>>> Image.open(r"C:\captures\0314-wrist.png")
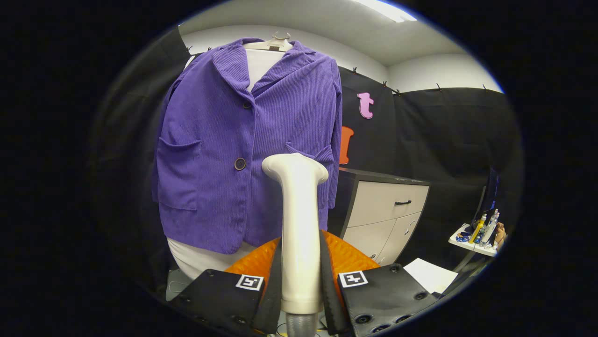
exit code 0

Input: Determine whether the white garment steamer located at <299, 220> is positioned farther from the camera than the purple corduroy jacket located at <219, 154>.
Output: No.
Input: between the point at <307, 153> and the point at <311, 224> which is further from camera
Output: The point at <307, 153>.
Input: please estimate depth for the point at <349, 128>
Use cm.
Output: 105.4 cm.
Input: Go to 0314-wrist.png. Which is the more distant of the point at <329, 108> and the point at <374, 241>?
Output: The point at <374, 241>.
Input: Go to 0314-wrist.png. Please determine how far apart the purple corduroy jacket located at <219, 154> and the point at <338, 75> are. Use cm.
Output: 40.7 cm.
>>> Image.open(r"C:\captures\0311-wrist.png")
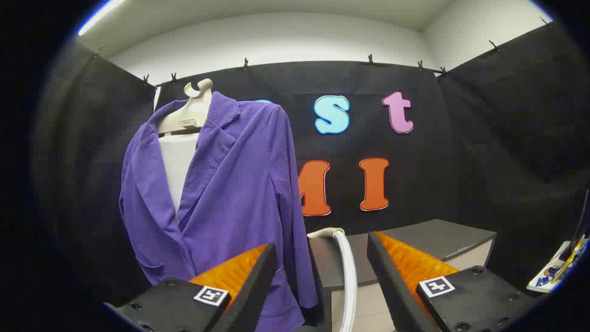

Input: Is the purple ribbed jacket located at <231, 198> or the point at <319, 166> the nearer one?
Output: The purple ribbed jacket located at <231, 198>.
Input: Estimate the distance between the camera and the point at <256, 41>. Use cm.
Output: 139.7 cm.
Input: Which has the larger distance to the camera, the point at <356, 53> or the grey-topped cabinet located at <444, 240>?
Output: The point at <356, 53>.
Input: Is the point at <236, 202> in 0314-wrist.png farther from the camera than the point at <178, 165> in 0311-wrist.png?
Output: No.
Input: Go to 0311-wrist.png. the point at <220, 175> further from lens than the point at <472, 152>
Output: No.
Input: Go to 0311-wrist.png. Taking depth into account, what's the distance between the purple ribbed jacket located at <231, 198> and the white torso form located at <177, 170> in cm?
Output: 13.9 cm.
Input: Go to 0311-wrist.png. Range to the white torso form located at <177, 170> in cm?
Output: 35.7 cm.
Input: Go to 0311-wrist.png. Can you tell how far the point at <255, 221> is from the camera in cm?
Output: 32.7 cm.
